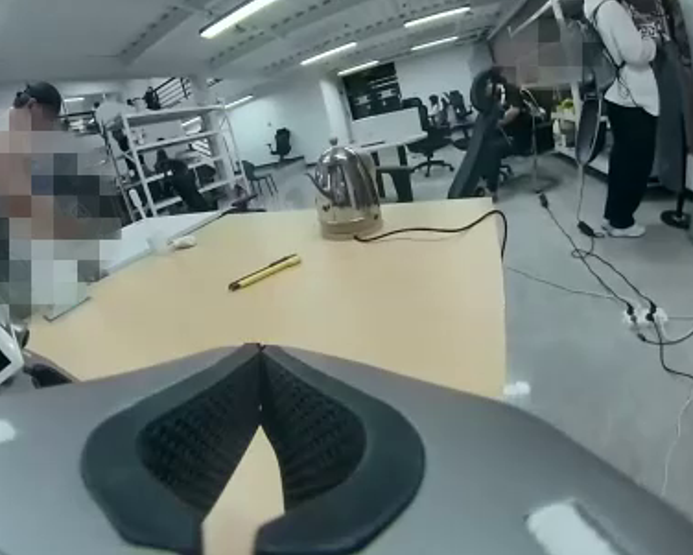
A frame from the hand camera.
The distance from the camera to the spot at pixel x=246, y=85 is 4062mm.
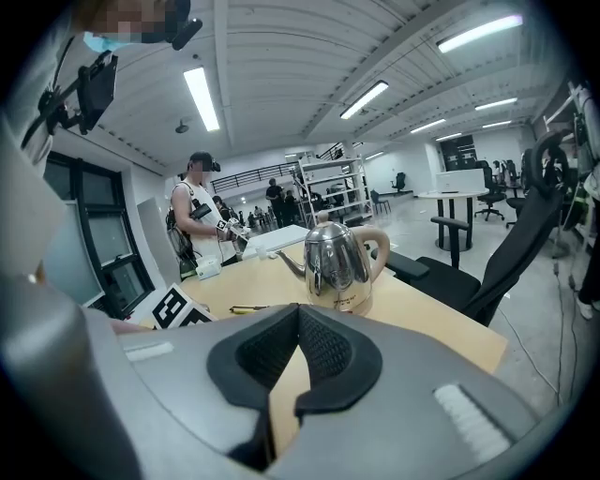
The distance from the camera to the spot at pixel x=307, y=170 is 3407mm.
